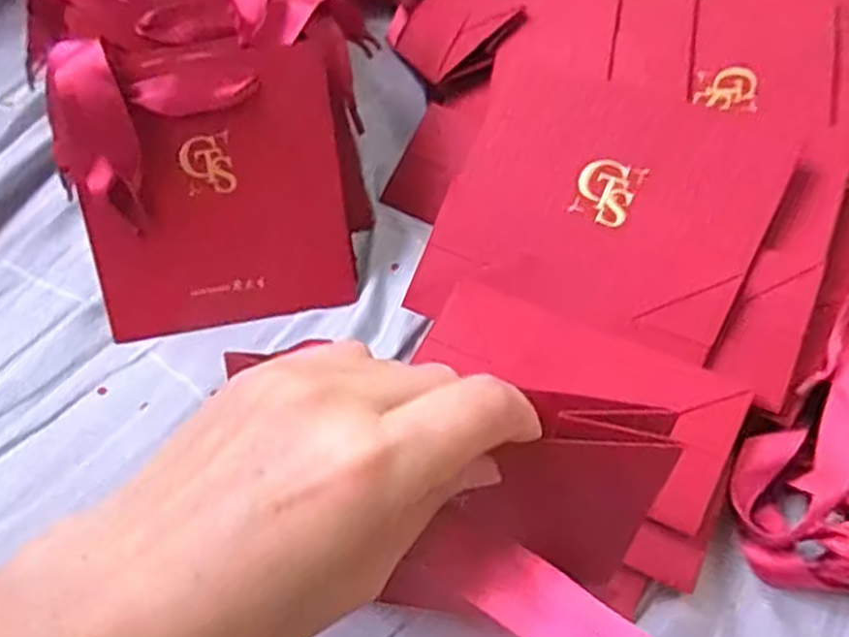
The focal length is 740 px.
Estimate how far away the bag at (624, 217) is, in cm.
35.2
